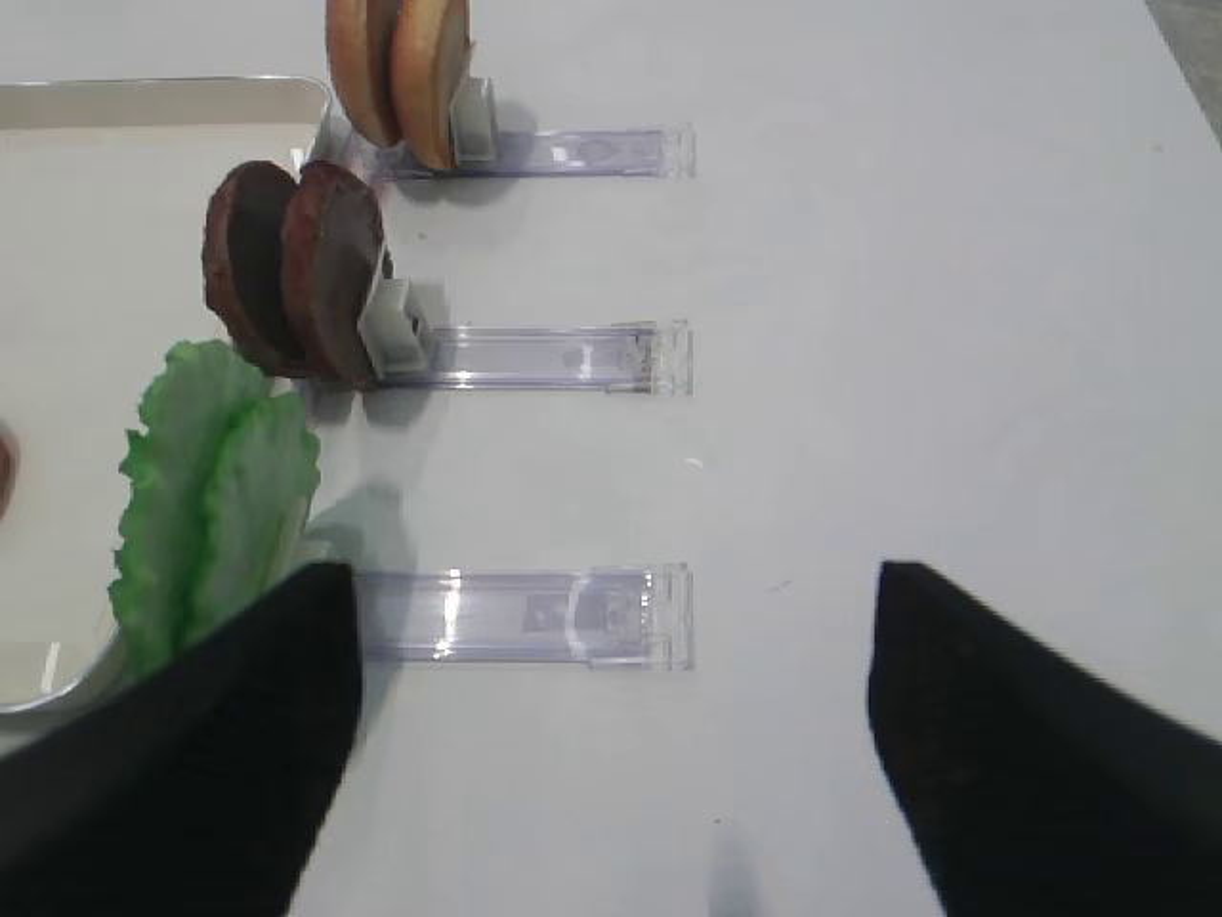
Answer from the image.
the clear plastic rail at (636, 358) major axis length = 4.8 inches
